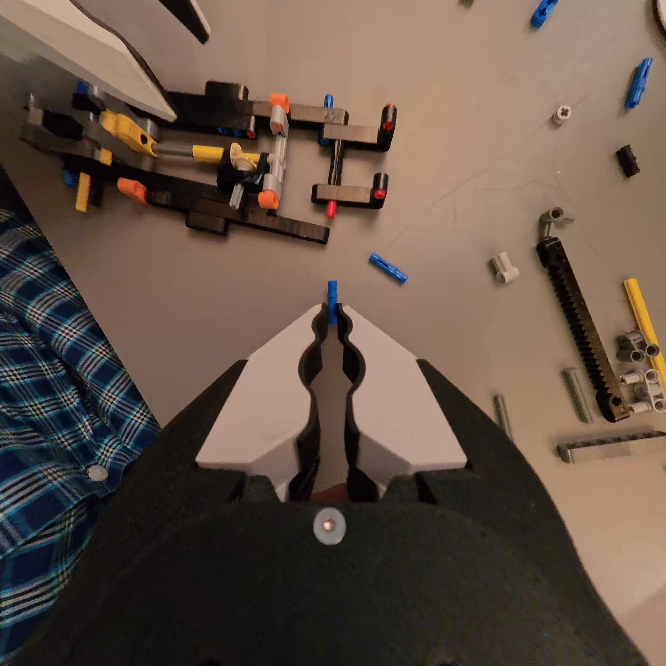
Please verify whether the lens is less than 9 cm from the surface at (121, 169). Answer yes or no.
No.

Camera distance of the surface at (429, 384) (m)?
About 0.08 m.

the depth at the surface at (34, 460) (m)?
About 0.11 m.

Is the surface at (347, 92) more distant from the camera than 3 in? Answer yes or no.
Yes.

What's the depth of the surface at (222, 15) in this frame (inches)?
About 6 in.

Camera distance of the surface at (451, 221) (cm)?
About 16 cm.

